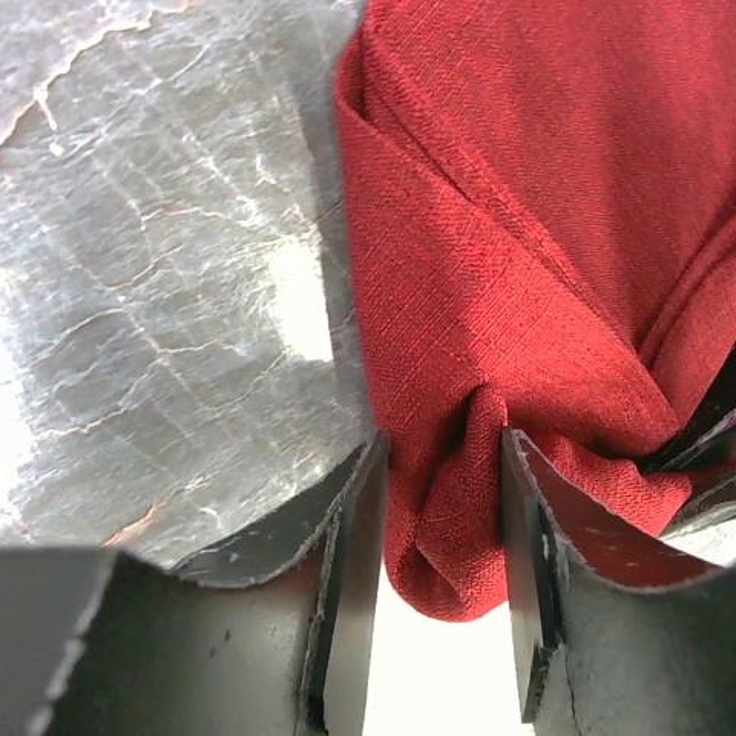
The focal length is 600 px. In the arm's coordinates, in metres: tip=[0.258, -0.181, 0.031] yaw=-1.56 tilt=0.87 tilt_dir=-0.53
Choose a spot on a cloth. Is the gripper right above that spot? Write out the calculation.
Cloth: pixel (568, 200)
Going straight down, the gripper lands at: (437, 442)
Gap right in the image: about 0.056 m
Gap up in the image: about 0.063 m
Image right, in the arm's axes = (cos(yaw), sin(yaw)) = (cos(-1.56), sin(-1.56)) = (0.011, -1.000)
Image up, in the arm's axes = (-sin(yaw), cos(yaw)) = (1.000, 0.011)
Move = gap right * image right + gap up * image up = 0.056 * (0.011, -1.000) + 0.063 * (1.000, 0.011) = (0.064, -0.055) m
Goal = tip + move = (0.258, -0.181) + (0.064, -0.055) = (0.322, -0.236) m
Distance to move = sqrt(0.064^2 + (-0.055)^2) = 0.084 m
Lined up (within 0.02 m)? 0.084 >= 0.02, so no
